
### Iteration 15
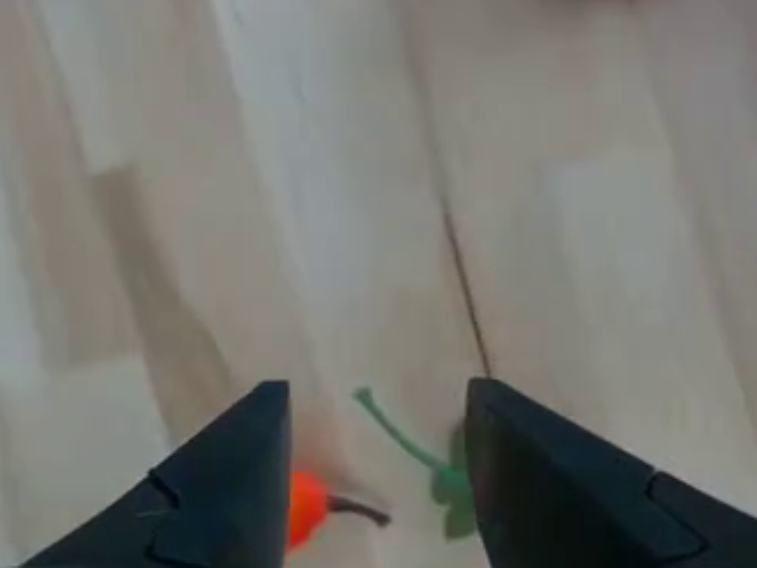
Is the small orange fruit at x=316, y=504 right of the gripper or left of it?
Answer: From what I can see, left.

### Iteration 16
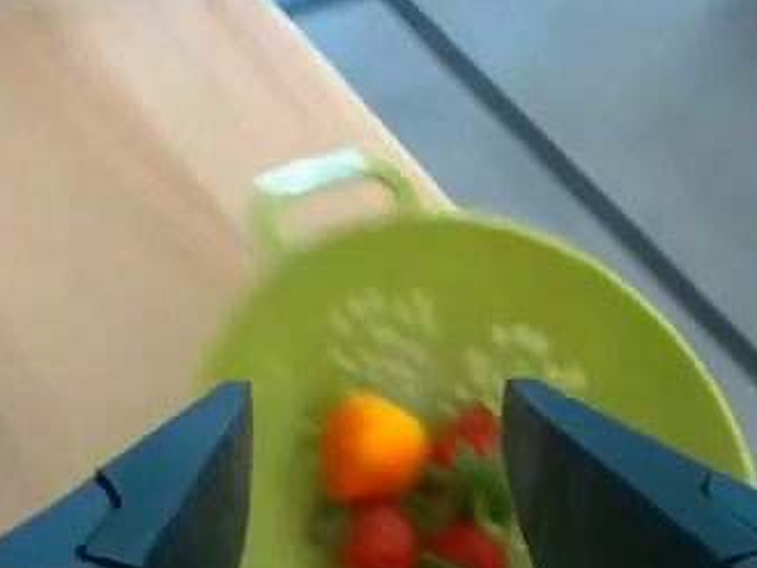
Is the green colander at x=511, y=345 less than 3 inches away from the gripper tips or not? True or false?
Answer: False.
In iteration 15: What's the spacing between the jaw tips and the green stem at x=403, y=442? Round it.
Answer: Roughly 3 inches.
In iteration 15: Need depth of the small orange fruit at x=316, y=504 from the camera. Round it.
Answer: I'd say 7 inches.
